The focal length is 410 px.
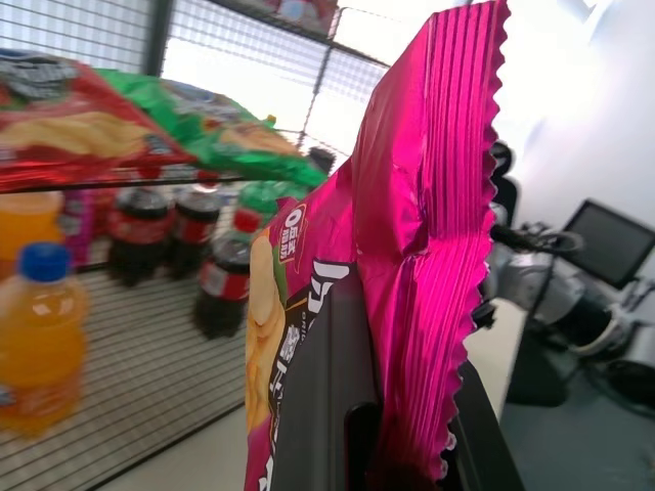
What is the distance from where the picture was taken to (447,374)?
61mm

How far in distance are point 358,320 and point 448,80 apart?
46mm

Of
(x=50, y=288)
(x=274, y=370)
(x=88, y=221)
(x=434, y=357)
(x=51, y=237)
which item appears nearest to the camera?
(x=434, y=357)

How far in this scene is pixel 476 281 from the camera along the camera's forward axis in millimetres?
65

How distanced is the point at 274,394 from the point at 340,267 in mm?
57

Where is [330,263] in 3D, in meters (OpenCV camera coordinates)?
(0.002, 0.004, 0.112)

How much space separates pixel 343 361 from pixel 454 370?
0.02 metres

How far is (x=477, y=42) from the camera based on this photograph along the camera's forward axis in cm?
6.6

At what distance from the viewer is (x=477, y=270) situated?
6.5 centimetres

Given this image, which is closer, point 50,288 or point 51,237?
point 50,288

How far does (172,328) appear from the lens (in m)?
0.46

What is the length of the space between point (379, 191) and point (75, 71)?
0.31 metres

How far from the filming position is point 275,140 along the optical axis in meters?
0.36

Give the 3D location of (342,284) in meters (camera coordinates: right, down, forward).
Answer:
(0.004, 0.008, 0.085)

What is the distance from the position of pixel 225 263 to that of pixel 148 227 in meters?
0.11

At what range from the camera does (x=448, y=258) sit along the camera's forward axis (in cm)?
6.8

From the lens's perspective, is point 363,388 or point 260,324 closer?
point 363,388

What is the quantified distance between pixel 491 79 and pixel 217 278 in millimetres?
395

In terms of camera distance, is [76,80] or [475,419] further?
[76,80]

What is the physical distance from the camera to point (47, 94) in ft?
0.87

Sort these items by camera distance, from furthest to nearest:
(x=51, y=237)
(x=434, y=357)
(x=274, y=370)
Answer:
(x=51, y=237), (x=274, y=370), (x=434, y=357)

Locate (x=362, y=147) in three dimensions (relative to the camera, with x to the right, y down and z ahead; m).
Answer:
(0.009, -0.024, 0.096)

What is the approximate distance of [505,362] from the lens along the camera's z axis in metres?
0.65
